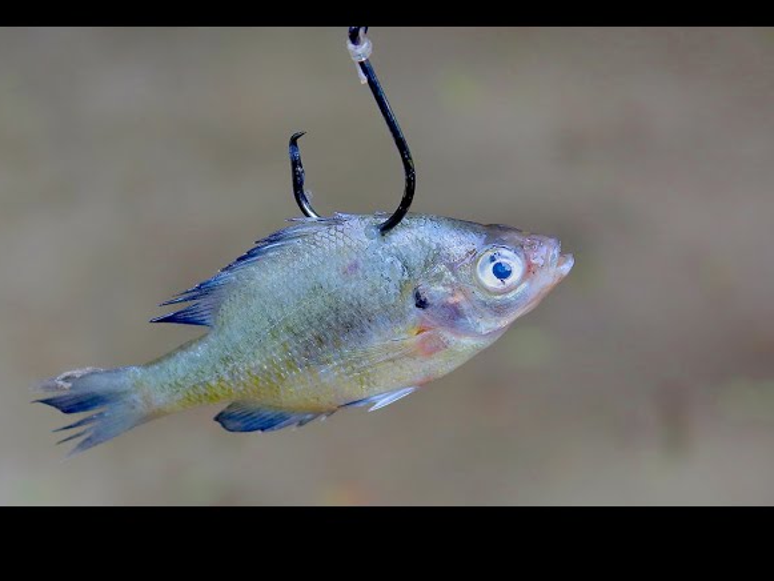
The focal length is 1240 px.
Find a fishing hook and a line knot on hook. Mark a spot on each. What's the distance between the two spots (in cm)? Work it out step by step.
Fishing hook: at (385, 109), depth ≈ 22.8 cm
Line knot on hook: at (360, 51), depth ≈ 22.9 cm
Offset across the image ≈ 1.2 cm
Depth offset = 22.9 - 22.8 = 0.1 cm
Straight-line distance = √(offset across the image² + depth offset²) = √(1.2² + 0.1²) = 1.2 cm
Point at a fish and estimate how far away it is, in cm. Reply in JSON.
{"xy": [324, 325], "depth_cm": 23.2}
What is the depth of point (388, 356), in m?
0.229
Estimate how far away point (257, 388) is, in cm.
23.6
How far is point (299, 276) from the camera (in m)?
0.234
